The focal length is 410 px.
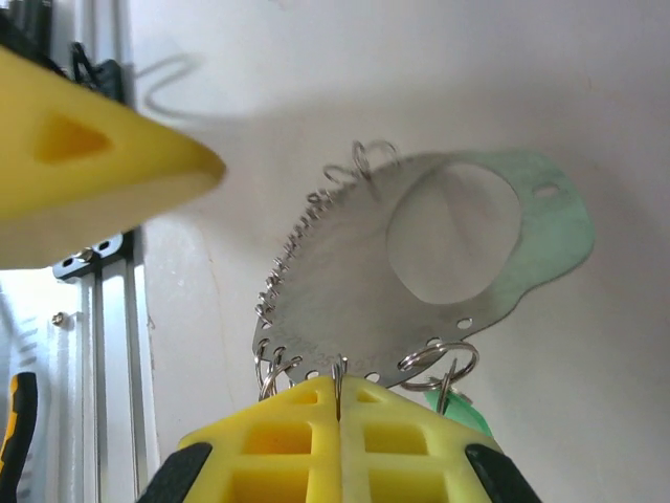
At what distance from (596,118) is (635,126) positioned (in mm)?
18

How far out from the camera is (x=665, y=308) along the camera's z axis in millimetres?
178

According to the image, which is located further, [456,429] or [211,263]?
[211,263]

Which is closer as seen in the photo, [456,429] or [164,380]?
[456,429]

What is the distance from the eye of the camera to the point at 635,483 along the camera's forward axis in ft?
0.54

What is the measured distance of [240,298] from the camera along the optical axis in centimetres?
25.4

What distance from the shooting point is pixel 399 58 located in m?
0.27

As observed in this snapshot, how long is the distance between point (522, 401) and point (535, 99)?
16.1 centimetres

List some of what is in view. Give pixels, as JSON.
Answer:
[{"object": "keyring", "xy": [335, 262]}]

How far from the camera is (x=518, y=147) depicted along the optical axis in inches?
8.75

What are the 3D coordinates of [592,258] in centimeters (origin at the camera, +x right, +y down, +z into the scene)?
(12.3, 0.3, 19.3)

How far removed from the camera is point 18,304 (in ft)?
1.06

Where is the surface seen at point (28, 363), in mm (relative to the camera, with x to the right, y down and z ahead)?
(-224, 82, 299)

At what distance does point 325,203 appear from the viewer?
0.828 feet

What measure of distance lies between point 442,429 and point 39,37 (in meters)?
0.55

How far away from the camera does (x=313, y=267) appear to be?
0.786 ft

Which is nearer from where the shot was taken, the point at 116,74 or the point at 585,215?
the point at 585,215

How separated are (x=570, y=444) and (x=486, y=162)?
5.60 inches
